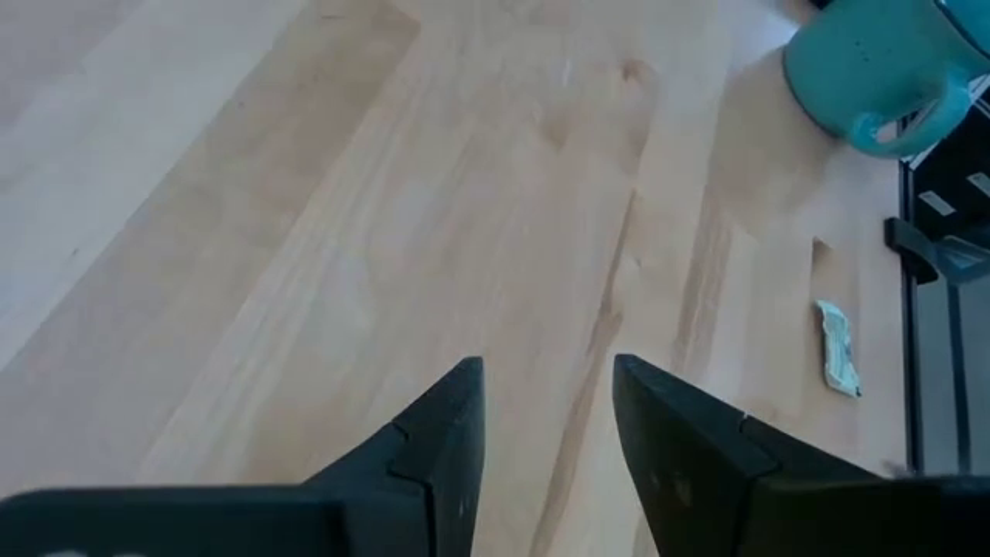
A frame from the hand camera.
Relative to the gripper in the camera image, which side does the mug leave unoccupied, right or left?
left
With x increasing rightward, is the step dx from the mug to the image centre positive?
no
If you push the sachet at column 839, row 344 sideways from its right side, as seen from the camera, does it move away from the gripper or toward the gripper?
toward the gripper
